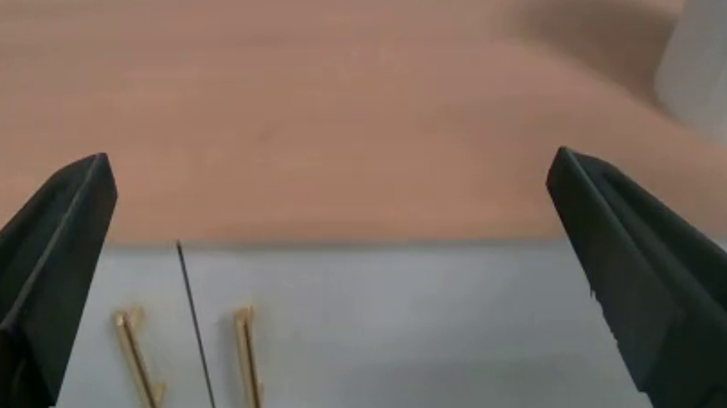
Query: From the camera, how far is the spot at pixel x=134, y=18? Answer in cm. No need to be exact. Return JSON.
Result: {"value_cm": 57}
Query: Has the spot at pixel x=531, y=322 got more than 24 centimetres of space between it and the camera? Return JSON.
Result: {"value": true}
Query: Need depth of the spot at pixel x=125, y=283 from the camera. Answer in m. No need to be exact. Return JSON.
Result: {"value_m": 0.36}
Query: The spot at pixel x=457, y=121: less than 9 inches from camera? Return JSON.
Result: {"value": false}
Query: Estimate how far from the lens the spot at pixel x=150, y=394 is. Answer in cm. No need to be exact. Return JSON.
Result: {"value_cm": 43}
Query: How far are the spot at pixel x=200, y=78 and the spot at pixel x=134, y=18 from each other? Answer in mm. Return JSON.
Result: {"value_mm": 165}
